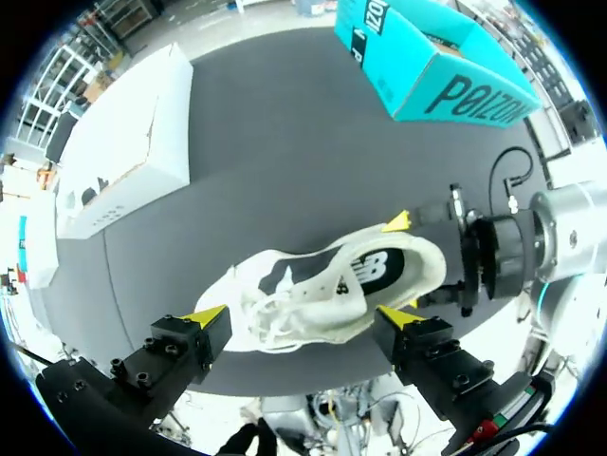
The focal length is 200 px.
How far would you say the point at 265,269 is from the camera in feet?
0.686

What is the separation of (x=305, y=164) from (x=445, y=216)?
0.605 ft

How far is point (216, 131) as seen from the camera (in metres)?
0.261

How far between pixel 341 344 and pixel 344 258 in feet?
0.523

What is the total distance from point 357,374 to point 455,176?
1.171ft

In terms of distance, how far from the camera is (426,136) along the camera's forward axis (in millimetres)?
256

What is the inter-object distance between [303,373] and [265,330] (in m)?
0.152

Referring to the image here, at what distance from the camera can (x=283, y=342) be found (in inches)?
6.22

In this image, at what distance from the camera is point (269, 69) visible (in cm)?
26.4

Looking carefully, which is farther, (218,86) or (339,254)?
(218,86)

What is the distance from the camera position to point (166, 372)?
4.5 centimetres

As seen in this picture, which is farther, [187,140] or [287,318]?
[187,140]

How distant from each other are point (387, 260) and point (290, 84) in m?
0.304

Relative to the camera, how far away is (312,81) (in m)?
0.262

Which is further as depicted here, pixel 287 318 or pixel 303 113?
pixel 303 113

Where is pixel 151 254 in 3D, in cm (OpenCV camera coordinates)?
(-25.3, 3.4, 25.8)

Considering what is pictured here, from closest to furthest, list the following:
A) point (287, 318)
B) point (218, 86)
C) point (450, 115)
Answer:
point (287, 318)
point (450, 115)
point (218, 86)

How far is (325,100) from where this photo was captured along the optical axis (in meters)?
0.260

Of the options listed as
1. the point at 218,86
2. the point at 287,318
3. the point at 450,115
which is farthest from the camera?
the point at 218,86

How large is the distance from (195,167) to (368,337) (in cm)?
35.7

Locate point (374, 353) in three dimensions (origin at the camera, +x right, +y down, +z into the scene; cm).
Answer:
(10.3, 18.0, 24.8)

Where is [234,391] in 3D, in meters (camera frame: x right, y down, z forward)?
(-0.122, 0.274, 0.251)

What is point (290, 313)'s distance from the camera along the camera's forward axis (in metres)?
0.165
